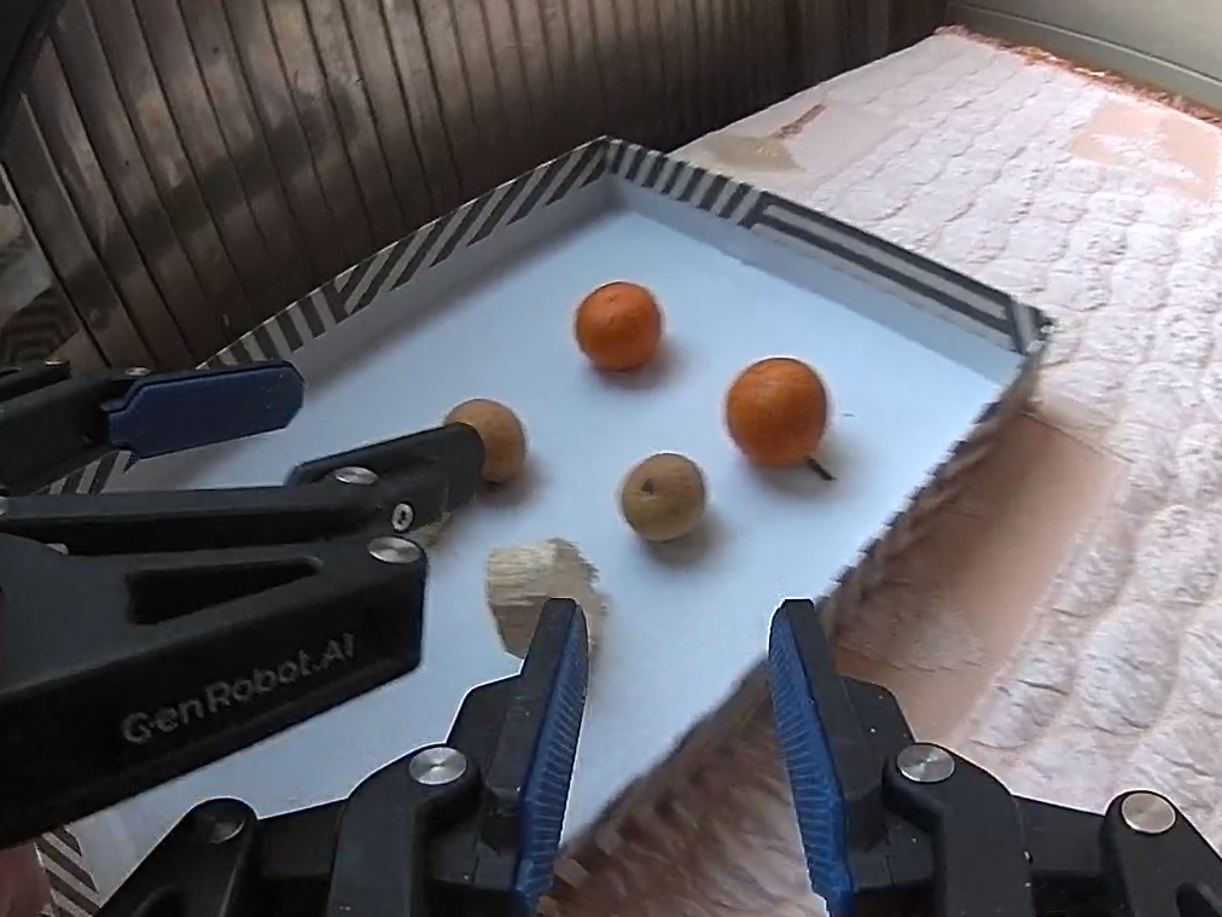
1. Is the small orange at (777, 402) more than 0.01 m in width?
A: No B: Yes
B
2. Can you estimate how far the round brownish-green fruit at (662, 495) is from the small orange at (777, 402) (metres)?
0.04 m
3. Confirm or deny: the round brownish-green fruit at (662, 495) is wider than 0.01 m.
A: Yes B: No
A
